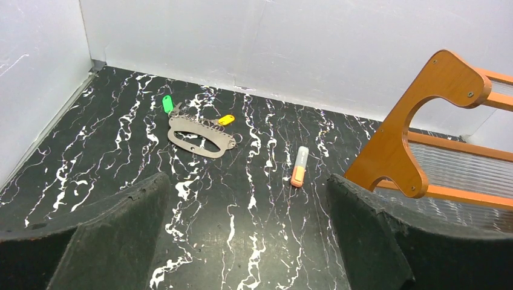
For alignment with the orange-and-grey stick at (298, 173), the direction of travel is right.
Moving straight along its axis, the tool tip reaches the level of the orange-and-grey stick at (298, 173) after 21.8 centimeters.
